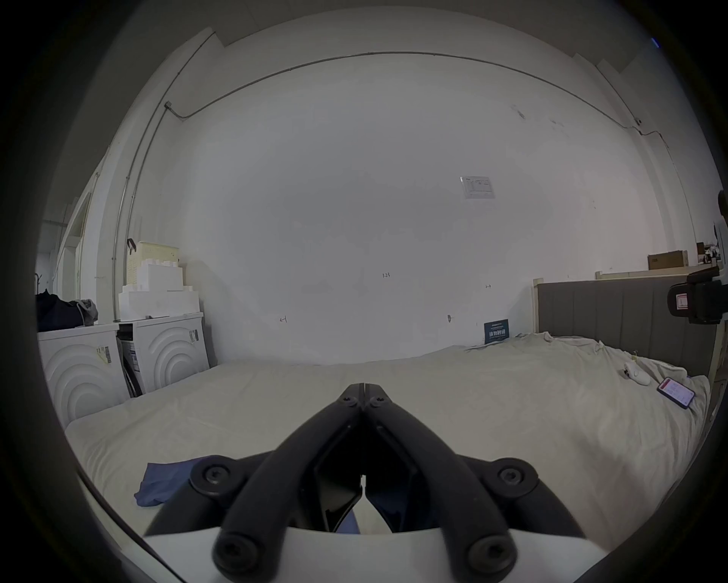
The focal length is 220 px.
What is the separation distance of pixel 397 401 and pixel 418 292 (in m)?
0.688

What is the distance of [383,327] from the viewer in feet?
3.952

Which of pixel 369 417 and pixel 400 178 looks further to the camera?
pixel 400 178

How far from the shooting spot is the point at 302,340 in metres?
1.242

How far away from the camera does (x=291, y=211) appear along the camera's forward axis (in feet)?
4.111

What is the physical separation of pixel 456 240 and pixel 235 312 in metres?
1.487

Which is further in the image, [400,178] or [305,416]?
[400,178]

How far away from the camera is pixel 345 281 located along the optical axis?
1.225 meters

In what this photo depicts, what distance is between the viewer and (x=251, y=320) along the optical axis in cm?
127.4

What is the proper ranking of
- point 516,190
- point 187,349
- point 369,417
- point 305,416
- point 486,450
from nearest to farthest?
point 369,417 < point 486,450 < point 305,416 < point 187,349 < point 516,190

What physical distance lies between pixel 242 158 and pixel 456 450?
6.677 ft

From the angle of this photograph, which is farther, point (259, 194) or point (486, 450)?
point (259, 194)

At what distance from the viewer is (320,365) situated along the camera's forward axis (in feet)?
4.042

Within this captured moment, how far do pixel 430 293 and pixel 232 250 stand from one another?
4.358 feet

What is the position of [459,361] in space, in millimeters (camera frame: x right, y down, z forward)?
(443, 323, 916)

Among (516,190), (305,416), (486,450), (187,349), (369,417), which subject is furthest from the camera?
(516,190)

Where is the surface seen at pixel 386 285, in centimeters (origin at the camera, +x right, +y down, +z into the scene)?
(12.2, -3.5, 120.7)

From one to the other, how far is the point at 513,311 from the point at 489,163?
39.80 inches

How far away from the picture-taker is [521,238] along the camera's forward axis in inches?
44.84

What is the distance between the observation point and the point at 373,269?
121.3 centimetres

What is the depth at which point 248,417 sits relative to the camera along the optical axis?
0.549 meters

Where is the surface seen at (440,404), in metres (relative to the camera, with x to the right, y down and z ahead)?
(0.230, 0.341, 0.575)

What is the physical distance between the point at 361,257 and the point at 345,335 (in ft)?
1.498
